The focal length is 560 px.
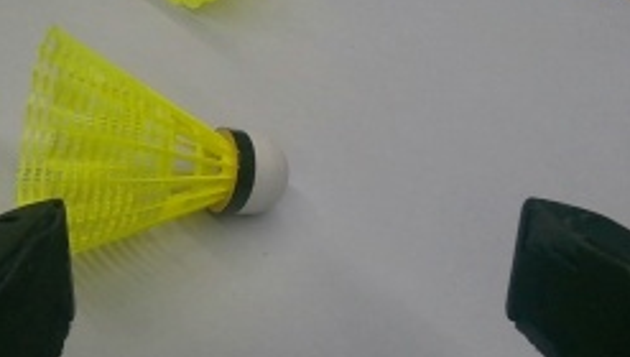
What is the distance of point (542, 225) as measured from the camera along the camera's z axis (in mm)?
94

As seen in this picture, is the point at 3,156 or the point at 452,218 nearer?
the point at 3,156

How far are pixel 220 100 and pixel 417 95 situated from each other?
0.091m

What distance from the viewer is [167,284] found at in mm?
159

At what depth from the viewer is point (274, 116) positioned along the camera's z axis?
22.0 centimetres

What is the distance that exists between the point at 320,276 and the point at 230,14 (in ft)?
0.468

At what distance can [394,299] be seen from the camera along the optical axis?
0.587ft

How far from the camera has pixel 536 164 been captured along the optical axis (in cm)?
24.6

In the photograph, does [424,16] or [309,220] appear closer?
[309,220]

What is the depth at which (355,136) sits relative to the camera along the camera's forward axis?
226 millimetres

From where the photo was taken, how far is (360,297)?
0.578 ft

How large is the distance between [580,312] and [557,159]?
0.182m

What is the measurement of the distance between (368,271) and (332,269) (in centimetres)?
1.2

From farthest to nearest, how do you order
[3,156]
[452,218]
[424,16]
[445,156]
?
[424,16] → [445,156] → [452,218] → [3,156]

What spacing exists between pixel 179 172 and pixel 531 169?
0.156 m

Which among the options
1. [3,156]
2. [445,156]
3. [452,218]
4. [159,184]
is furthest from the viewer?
[445,156]

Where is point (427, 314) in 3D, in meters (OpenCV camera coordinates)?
(0.035, 0.043, 0.179)

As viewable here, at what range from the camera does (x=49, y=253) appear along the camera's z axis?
0.267 feet

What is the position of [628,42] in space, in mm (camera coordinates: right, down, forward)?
(179, -78, 346)

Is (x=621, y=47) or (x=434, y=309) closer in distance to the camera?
(x=434, y=309)

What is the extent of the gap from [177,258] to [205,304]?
0.057ft

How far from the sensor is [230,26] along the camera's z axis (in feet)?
0.828

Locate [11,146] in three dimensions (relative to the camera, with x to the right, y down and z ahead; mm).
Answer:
(-101, -11, 174)
